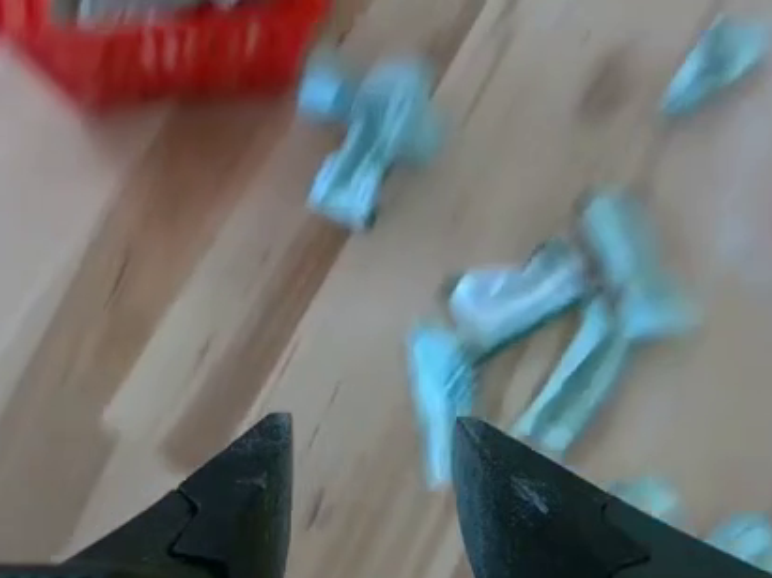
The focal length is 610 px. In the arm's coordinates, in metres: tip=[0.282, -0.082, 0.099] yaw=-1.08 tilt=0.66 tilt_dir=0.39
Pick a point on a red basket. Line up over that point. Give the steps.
Red basket: pixel (215, 53)
Spot straight below the gripper: (331, 491)
Gap right in the image ≈ -0.045 m
Gap up in the image ≈ 0.149 m
Image right, in the arm's axes = (cos(yaw), sin(yaw)) = (cos(-1.08), sin(-1.08)) = (0.471, -0.882)
Image up, in the arm's axes = (-sin(yaw), cos(yaw)) = (0.882, 0.471)
Move = gap right × image right + gap up × image up = -0.045 × (0.471, -0.882) + 0.149 × (0.882, 0.471) = (0.110, 0.110) m
Target = tip + move = (0.282, -0.082) + (0.110, 0.110) = (0.392, 0.028) m
Length of the move = √(0.110² + 0.110²) = 0.156 m
Already lined up (within 0.02 m)? 0.156 ≥ 0.02, so no
